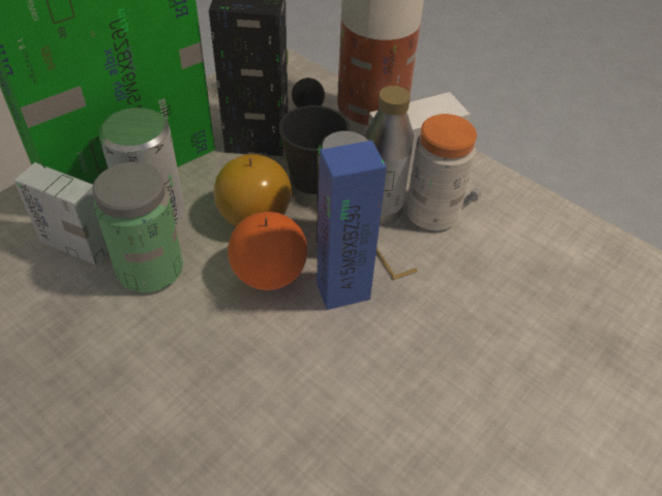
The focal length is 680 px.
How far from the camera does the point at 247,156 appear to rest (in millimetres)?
712

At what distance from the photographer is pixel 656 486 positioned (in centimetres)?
56.4

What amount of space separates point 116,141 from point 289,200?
181 millimetres

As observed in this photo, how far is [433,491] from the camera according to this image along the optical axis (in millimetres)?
557

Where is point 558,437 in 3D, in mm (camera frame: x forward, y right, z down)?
(591, 200, 167)

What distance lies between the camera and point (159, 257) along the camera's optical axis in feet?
2.125

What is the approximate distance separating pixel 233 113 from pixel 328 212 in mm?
259

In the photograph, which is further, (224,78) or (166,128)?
(224,78)

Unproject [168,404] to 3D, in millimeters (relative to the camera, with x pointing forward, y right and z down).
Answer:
(603, -143, 138)

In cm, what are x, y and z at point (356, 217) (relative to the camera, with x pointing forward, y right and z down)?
(58.4, 2.2, -2.6)

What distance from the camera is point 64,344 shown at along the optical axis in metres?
0.641

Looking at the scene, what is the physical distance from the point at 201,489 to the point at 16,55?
1.322 feet

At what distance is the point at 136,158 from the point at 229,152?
0.186 m

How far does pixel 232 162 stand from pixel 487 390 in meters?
0.342

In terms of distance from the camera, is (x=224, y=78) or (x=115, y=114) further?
(x=224, y=78)

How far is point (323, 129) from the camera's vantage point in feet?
2.571

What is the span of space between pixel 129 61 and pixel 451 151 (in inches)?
12.92

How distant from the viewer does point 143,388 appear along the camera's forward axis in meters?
0.613

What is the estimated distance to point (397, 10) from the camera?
2.280 ft

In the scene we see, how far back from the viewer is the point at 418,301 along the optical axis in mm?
686
